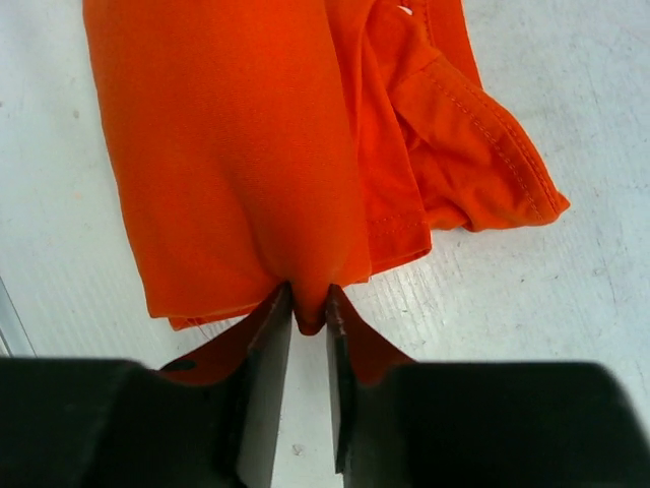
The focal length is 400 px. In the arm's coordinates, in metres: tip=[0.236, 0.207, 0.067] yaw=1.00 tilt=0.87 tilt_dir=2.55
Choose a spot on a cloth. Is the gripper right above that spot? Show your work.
Cloth: at (295, 141)
Spot straight below the gripper: (308, 294)
Gap right in the image ≈ -0.004 m
Gap up in the image ≈ 0.054 m
Image right, in the arm's axes = (cos(yaw), sin(yaw)) = (cos(1.00), sin(1.00)) = (0.540, 0.841)
Image up, in the arm's axes = (-sin(yaw), cos(yaw)) = (-0.841, 0.540)
Move = gap right · image right + gap up · image up = -0.004 · (0.540, 0.841) + 0.054 · (-0.841, 0.540) = (-0.048, 0.026) m
Goal = tip + move = (0.236, 0.207) + (-0.048, 0.026) = (0.188, 0.233) m
Distance to move = √((-0.048)² + 0.026²) = 0.055 m
Lined up (within 0.02 m)? 0.055 ≥ 0.02, so no
